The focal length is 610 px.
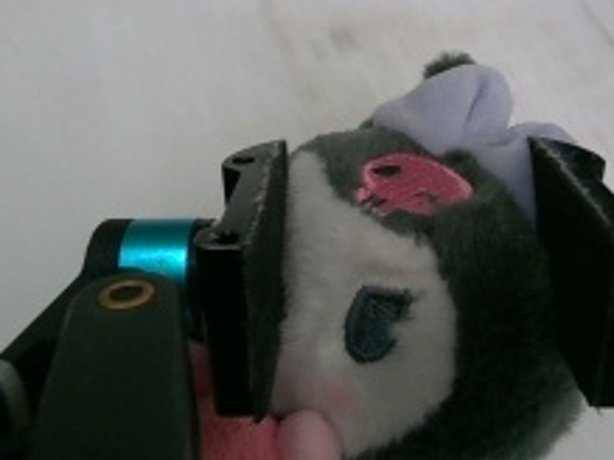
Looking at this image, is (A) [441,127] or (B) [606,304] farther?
(A) [441,127]

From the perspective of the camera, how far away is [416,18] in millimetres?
212

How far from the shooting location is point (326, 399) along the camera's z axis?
0.091 m

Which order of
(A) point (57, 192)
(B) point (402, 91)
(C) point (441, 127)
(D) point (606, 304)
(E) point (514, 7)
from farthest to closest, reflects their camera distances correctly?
(E) point (514, 7), (B) point (402, 91), (A) point (57, 192), (C) point (441, 127), (D) point (606, 304)

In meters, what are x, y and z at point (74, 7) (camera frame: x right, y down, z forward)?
(-0.074, -0.072, 0.201)

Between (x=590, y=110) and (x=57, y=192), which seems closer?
(x=57, y=192)

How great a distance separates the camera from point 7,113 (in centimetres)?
18.1

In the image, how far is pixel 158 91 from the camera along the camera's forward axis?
0.189 meters

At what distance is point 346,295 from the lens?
9.2 cm

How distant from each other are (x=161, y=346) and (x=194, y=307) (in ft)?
0.058

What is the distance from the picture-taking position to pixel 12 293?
157 millimetres

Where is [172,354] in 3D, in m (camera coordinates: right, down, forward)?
(-0.014, 0.013, 0.065)

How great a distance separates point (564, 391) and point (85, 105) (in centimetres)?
15.2

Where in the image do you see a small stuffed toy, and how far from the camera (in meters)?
(424, 309), 0.090 meters

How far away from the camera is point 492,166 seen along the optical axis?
0.101 m

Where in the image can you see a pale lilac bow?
[466, 110]

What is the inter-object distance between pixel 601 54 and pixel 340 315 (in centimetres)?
17.5

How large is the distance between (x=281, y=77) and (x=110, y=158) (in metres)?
0.058

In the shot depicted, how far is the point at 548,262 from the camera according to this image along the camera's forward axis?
0.094 m
